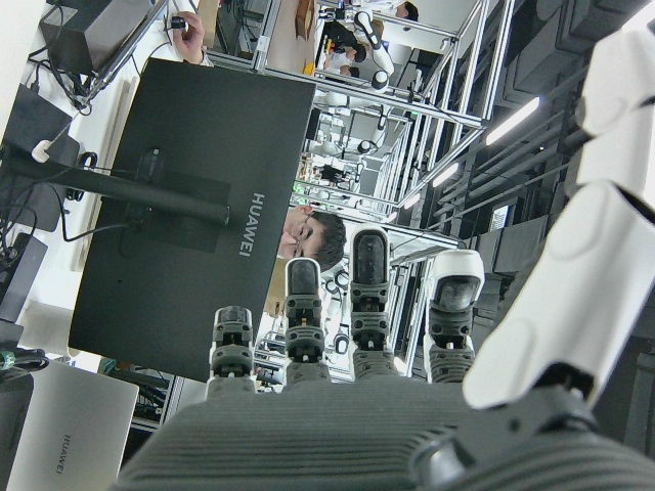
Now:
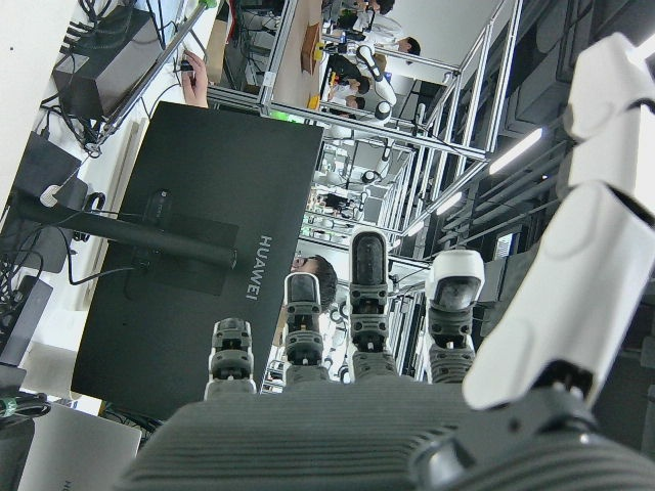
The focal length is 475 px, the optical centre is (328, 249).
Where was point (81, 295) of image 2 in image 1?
[76, 253]
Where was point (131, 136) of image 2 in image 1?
[122, 96]
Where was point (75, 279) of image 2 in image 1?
[69, 236]
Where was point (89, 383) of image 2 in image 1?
[86, 339]
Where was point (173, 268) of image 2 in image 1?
[167, 226]
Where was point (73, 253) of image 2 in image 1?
[66, 212]
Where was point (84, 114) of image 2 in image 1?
[74, 69]
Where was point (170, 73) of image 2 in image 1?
[160, 31]
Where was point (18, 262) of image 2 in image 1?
[12, 218]
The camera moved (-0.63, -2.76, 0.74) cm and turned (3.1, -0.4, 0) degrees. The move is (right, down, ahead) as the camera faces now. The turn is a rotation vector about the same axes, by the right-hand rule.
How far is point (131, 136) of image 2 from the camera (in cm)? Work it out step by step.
Match in image 1: (122, 96)
Lens distortion: small
With the camera's turn undone = (122, 96) rotated by (-3.1, 0.4, 0) degrees = (129, 124)
Shift in y = 124 − 136 = -12 px
Pixels from centre = 124 − 249 = -125 px
Depth = (focal length × move down − pixels from centre × move ahead) / shift = (475 × (-2.76) − (-125) × 0.74) / (-12) = (-1311 − (-92.5)) / (-12) = -1218.5 / (-12) = 101.5 cm
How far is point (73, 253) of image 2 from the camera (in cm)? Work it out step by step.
Match in image 1: (66, 212)
Lens distortion: small
With the camera's turn undone = (66, 212) rotated by (-3.1, 0.4, 0) degrees = (71, 238)
Shift in y = 238 − 253 = -15 px
Pixels from centre = 238 − 249 = -11 px
Depth = (focal length × move down − pixels from centre × move ahead) / shift = (475 × (-2.76) − (-11) × 0.74) / (-15) = (-1311 − (-8.14)) / (-15) = -1302.86 / (-15) = 86.9 cm
